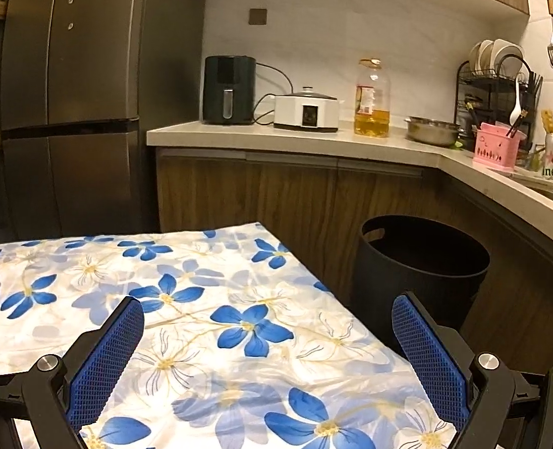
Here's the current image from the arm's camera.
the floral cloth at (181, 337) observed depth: 32 centimeters
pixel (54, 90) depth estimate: 77 centimeters
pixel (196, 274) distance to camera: 45 centimeters
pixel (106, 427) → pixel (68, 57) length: 104 centimeters
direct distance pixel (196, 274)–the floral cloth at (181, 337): 15 centimeters
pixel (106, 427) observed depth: 19 centimeters
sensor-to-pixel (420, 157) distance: 89 centimeters
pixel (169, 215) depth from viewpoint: 106 centimeters
